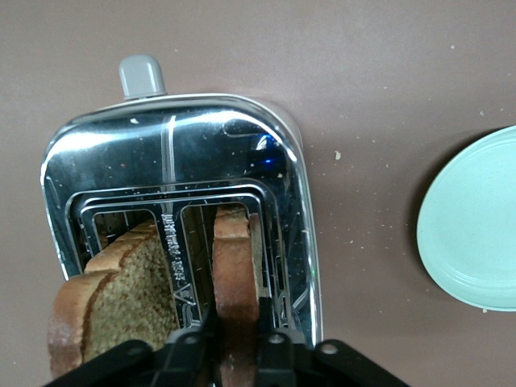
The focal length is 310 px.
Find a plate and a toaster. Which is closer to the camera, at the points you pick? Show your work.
Plate: at (466, 221), depth ≈ 32.8 cm
Toaster: at (162, 157), depth ≈ 15.7 cm
Comparison: 15.7 < 32.8
Closer to the camera: toaster
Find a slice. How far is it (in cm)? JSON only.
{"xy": [110, 305], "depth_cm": 15.9}
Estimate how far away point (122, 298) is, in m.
0.17
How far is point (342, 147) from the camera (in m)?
0.33
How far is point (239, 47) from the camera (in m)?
0.31
